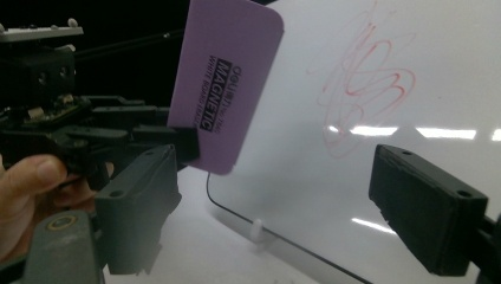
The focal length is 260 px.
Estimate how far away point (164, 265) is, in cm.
30.7
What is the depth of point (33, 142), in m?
0.15
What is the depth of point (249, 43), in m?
0.14
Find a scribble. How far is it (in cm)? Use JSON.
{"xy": [368, 77], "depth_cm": 22.9}
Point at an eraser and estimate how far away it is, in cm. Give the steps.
Pixel: (228, 83)
Opposite edges: (177, 76), (261, 92)
Span in the image = sqrt((261 - 177)^2 + (92 - 76)^2) = 86 px
Real span: about 5.0 cm
Distance = focal length * real span / span in the image = 260 * 5.0 / 86 = 15.1 cm
